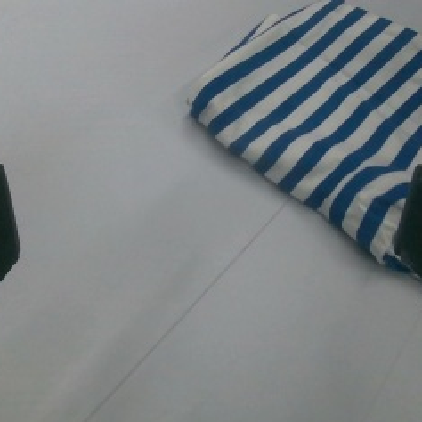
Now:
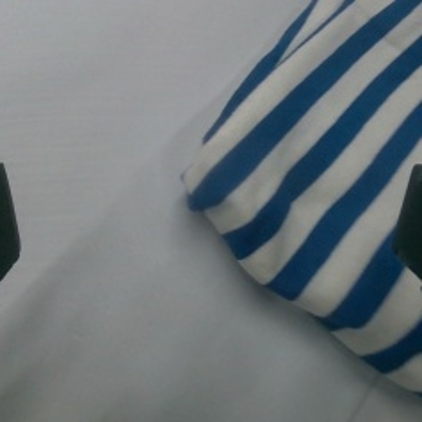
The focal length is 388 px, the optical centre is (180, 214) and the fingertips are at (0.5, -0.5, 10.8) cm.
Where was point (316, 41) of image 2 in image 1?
[259, 39]
